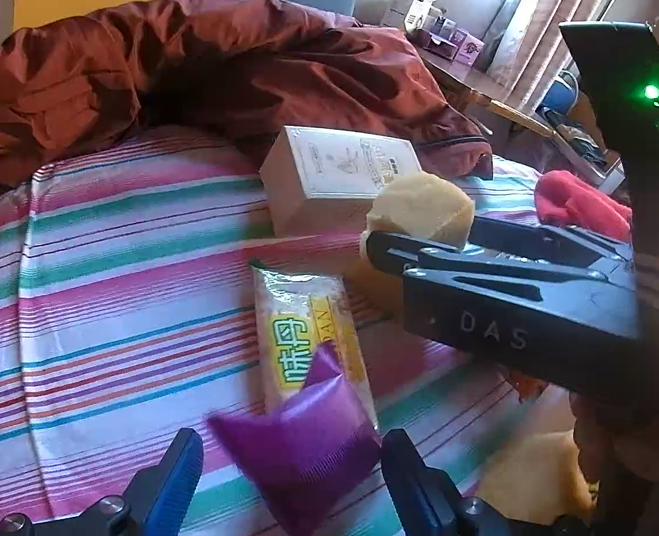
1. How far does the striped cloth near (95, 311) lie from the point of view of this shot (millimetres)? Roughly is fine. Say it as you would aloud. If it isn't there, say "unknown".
One hundred forty-seven millimetres.
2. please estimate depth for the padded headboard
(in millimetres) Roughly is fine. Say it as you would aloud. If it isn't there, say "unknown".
unknown
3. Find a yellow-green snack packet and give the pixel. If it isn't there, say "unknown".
(305, 328)
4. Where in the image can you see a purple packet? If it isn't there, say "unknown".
(300, 457)
